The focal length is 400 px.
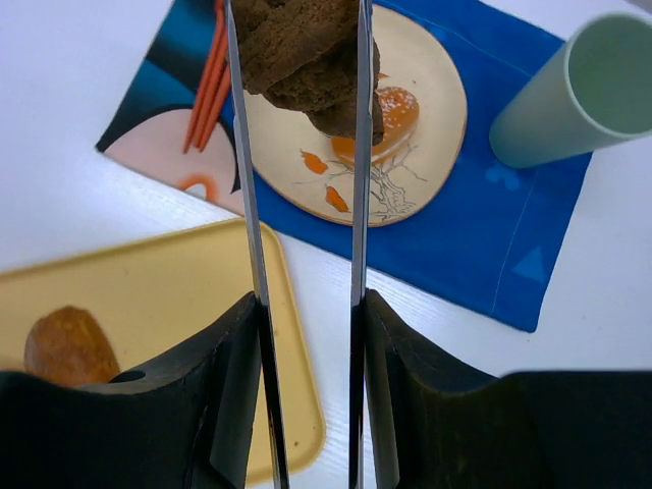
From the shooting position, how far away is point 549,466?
0.098 feet

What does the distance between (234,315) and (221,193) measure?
255 millimetres

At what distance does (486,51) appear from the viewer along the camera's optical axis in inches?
15.66

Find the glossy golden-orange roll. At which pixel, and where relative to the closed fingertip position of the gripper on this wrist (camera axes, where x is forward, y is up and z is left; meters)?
(397,110), offset (0.175, 0.130, -0.061)

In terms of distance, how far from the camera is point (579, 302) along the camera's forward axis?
15.23 inches

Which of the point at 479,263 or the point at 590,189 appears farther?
the point at 590,189

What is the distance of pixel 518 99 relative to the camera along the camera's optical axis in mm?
337

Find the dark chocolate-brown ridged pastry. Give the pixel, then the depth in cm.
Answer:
(306,46), 15.6 cm

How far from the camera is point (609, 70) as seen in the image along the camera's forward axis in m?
0.301

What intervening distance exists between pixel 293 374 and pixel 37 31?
0.373 metres

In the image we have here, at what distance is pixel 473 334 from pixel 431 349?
31.3 centimetres

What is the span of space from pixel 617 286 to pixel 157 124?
460 mm

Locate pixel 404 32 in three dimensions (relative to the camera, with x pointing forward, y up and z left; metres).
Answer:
(0.368, 0.198, -0.071)

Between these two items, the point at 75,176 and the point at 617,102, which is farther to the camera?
the point at 75,176

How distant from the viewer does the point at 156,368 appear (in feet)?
0.257

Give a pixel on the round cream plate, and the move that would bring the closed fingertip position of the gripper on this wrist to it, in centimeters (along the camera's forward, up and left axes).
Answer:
(433, 132), offset (21.6, 12.3, -10.1)

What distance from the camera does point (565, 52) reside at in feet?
0.870

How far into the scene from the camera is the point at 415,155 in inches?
14.43

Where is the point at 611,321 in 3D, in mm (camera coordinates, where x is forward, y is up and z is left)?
(389, -72, -278)

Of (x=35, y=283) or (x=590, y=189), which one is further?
(x=590, y=189)
